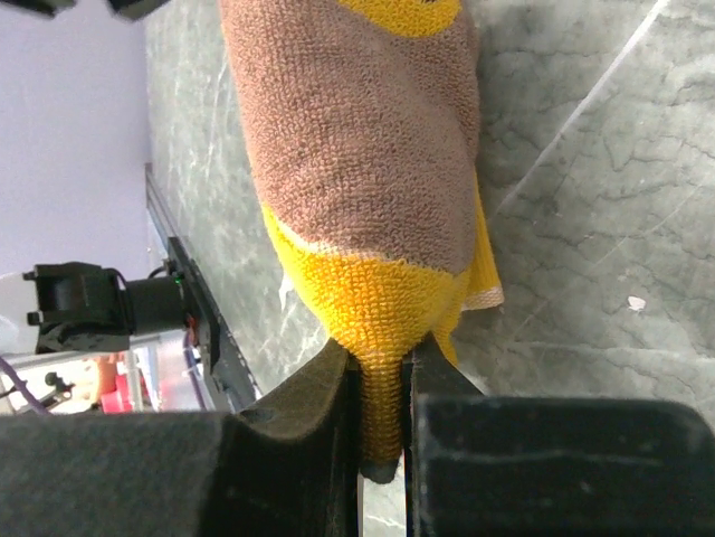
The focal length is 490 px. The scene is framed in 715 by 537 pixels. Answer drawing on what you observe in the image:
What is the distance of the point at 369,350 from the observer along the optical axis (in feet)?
0.36

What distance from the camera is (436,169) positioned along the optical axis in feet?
0.38

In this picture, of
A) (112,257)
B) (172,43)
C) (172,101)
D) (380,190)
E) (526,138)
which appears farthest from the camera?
(112,257)

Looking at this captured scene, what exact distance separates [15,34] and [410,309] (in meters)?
0.73

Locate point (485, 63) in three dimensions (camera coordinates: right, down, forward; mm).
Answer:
(41, -66, 150)

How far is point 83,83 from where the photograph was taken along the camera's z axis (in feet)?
2.24

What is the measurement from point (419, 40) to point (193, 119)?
420mm

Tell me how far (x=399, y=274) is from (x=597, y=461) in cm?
7.9

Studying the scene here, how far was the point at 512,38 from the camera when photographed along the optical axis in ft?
0.46

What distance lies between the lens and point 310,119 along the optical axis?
11.2cm

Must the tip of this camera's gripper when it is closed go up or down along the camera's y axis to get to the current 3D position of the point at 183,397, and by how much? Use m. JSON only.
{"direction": "down", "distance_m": 0.166}

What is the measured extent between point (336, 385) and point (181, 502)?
0.06 meters

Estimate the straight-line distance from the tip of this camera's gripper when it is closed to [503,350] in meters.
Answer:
0.04

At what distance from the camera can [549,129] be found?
0.13 metres

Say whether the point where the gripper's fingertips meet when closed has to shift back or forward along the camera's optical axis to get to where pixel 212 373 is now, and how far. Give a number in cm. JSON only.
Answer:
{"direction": "forward", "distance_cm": 38.3}

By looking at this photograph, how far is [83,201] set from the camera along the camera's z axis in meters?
0.76

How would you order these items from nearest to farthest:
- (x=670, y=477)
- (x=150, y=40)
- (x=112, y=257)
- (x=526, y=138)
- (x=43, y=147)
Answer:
(x=670, y=477) → (x=526, y=138) → (x=150, y=40) → (x=43, y=147) → (x=112, y=257)

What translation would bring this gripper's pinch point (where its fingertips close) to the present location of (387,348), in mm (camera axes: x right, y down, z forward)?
(-5, 0, -41)

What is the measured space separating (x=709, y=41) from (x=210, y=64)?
1.303 ft

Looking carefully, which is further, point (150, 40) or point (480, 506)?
point (150, 40)

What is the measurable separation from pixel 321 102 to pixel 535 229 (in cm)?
7.4

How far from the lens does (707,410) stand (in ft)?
0.34

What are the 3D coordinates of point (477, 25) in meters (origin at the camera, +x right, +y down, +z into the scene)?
(0.039, -0.078, 0.151)

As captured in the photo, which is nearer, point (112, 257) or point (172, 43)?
point (172, 43)

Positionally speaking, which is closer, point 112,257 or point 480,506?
point 480,506

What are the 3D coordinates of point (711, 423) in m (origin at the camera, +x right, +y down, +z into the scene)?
(0.082, 0.036, 0.103)

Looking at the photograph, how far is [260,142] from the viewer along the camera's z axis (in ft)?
0.39
